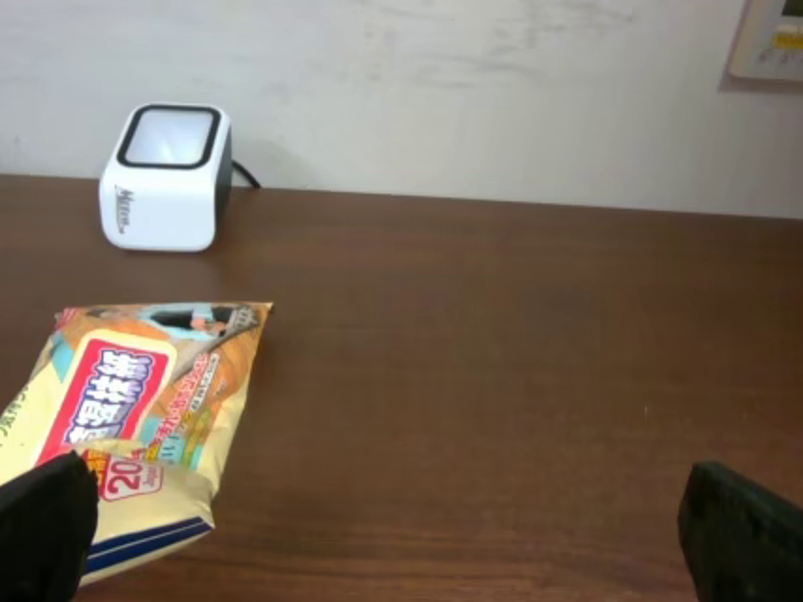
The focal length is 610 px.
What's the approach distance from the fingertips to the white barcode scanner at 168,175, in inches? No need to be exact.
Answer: Close to 15 in.
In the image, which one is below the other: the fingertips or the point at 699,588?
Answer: The point at 699,588 appears below the fingertips in the image.
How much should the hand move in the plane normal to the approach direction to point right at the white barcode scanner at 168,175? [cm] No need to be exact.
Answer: The gripper should go 17 cm to the left and 6 cm down.
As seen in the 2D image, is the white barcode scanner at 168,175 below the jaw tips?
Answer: No.
